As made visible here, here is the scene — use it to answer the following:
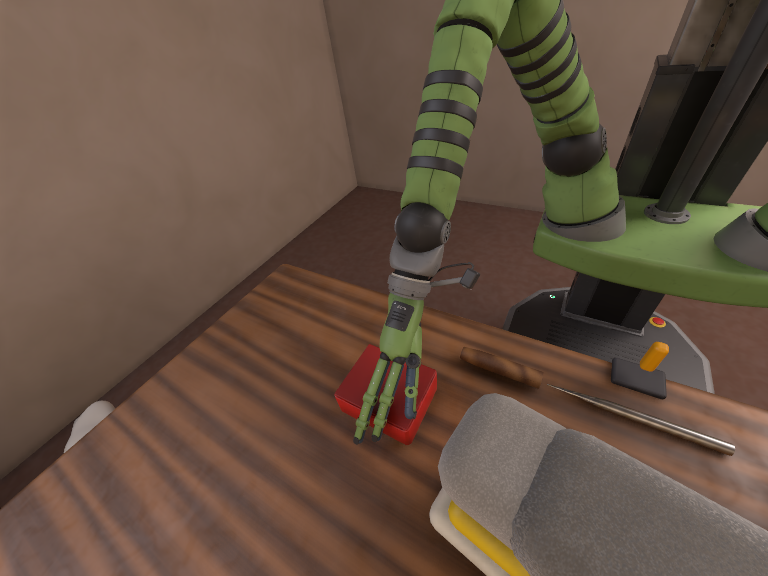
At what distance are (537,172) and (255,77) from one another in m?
1.79

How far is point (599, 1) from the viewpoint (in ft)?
4.79

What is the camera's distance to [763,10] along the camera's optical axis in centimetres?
51.5

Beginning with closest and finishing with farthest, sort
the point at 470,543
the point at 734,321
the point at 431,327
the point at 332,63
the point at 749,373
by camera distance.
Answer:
the point at 470,543, the point at 431,327, the point at 749,373, the point at 734,321, the point at 332,63

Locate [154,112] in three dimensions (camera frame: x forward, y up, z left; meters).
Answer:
(1.404, 0.777, 1.016)

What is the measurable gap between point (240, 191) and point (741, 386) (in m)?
2.48

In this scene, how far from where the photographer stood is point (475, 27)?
0.39 metres

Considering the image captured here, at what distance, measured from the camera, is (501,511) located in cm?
28.1

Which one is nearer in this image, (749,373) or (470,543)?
(470,543)

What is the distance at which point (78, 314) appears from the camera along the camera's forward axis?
4.440 feet

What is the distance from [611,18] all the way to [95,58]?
2201mm

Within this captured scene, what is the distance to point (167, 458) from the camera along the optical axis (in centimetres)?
50.2

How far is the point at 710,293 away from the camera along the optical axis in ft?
2.12

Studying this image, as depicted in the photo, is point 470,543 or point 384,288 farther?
point 384,288

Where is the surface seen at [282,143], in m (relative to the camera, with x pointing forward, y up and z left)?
(2.041, 0.930, 0.653)

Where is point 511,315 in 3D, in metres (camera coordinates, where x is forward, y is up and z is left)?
(1.240, -0.108, -0.499)

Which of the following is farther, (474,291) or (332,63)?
(332,63)

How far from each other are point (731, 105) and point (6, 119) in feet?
6.47

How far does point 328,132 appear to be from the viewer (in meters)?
2.38

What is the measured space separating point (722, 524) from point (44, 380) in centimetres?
198.7

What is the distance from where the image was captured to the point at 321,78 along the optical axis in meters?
2.18

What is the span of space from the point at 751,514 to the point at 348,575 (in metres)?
0.48

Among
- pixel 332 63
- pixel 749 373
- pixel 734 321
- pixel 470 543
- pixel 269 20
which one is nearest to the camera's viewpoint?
pixel 470 543
